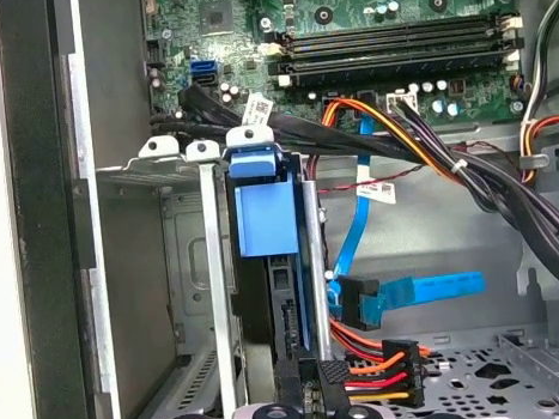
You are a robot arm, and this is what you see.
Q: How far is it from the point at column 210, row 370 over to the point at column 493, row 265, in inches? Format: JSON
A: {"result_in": 7.9}
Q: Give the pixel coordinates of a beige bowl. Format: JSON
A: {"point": null}
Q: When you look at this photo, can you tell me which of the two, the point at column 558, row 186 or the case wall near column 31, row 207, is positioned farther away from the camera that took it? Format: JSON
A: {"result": "point at column 558, row 186"}
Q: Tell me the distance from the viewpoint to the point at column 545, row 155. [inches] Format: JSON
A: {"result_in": 10.7}
